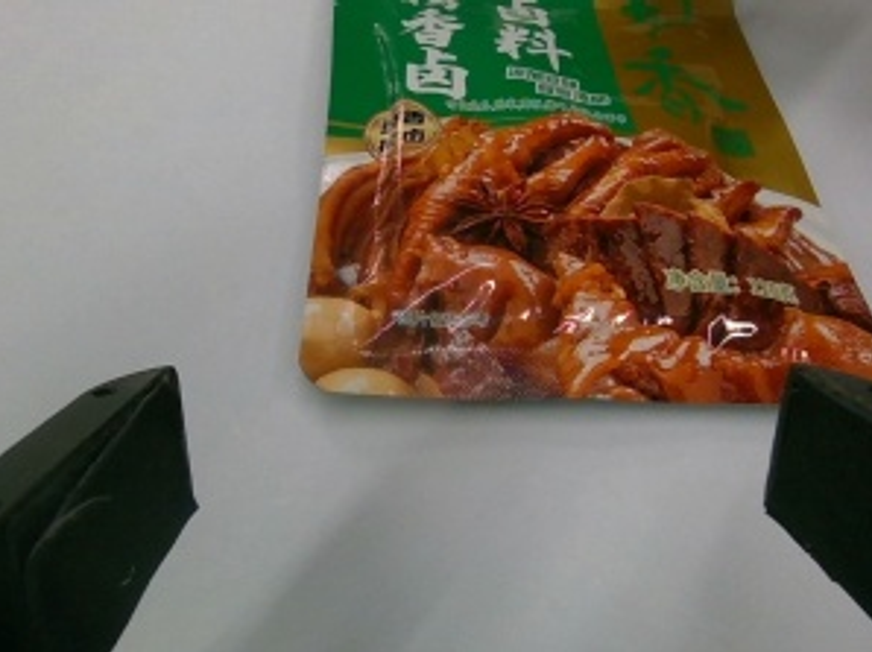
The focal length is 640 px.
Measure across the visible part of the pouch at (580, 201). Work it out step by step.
Real size: about 15.9 cm
Edges: (323, 201), (814, 201)
Size in the image = 814 - 323 = 491 px
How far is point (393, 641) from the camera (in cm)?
13.9
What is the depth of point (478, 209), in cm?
18.6
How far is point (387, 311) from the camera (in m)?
0.17
